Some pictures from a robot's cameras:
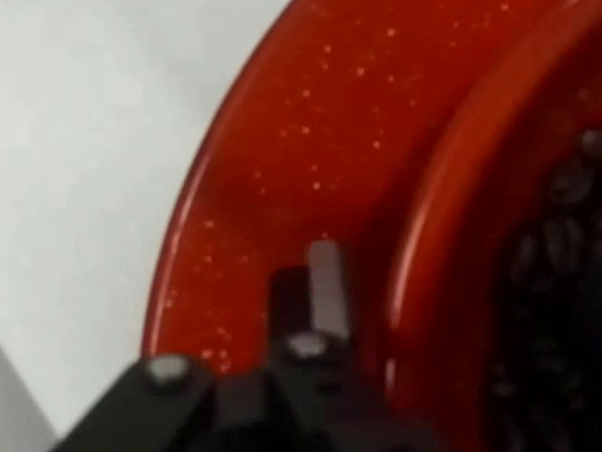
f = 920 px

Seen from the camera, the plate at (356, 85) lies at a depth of 17 cm.
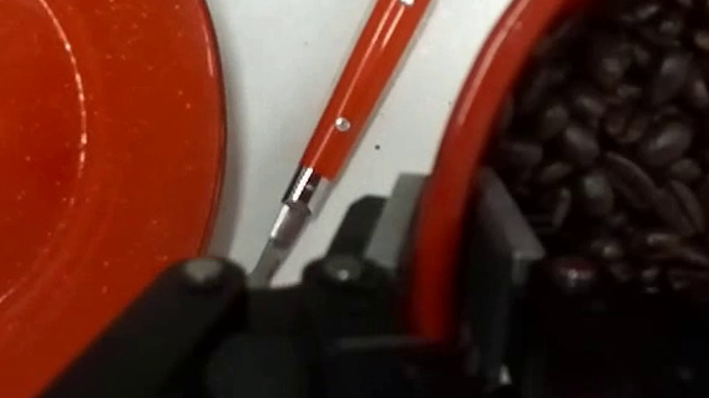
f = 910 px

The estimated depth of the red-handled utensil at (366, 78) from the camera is 32 cm.
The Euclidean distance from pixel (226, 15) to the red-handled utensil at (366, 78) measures 6 cm.
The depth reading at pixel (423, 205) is 14 cm.
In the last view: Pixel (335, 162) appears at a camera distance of 32 cm.
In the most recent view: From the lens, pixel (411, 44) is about 34 cm away.
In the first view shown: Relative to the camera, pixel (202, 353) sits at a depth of 18 cm.
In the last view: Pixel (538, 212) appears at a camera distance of 17 cm.
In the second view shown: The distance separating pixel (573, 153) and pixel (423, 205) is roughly 4 cm.
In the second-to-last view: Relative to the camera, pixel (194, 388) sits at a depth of 11 cm.
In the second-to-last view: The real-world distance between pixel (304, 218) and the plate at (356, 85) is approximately 3 cm.
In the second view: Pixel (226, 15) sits 33 cm from the camera.
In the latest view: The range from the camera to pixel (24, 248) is 32 cm.
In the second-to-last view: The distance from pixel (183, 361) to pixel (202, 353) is 6 cm.
